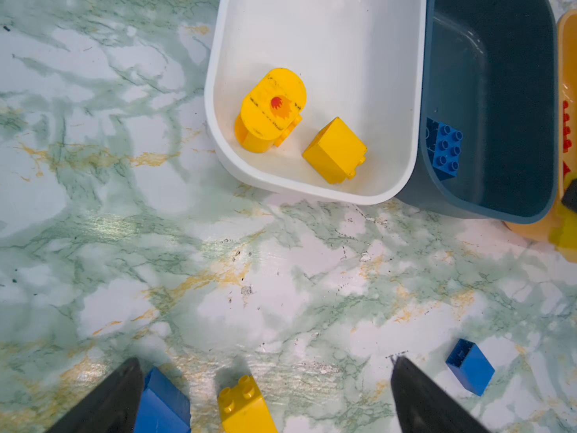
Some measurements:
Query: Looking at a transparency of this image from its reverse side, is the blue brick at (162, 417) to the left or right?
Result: right
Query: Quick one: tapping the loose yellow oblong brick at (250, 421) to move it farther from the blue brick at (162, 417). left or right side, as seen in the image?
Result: left
